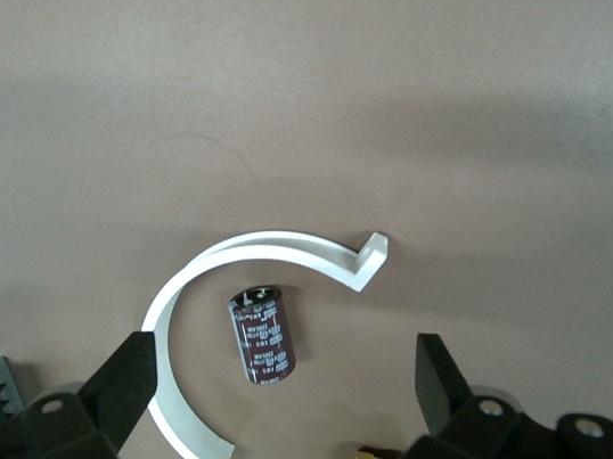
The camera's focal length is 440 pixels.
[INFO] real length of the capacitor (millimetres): 52
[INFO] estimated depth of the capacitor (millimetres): 236
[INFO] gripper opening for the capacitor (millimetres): 29
